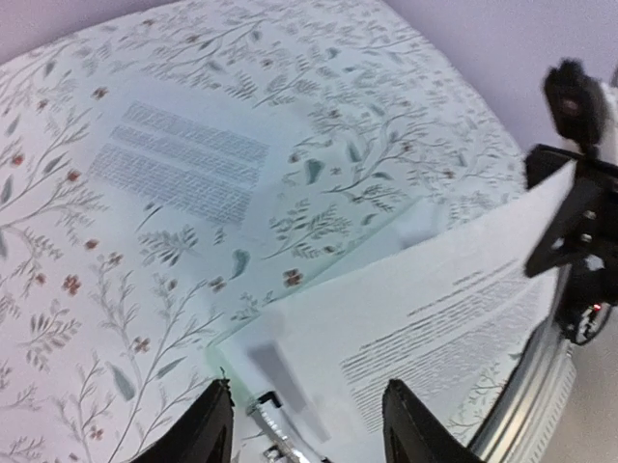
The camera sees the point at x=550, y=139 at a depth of 52 centimetres.
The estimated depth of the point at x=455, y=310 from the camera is 16 centimetres.
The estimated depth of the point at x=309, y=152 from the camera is 36 centimetres.
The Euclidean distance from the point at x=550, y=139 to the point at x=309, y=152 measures 52 centimetres.
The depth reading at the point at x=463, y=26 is 55 centimetres.
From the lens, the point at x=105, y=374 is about 21 centimetres away.
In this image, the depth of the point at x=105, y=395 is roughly 20 centimetres.
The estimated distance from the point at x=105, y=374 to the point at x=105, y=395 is 2 centimetres.
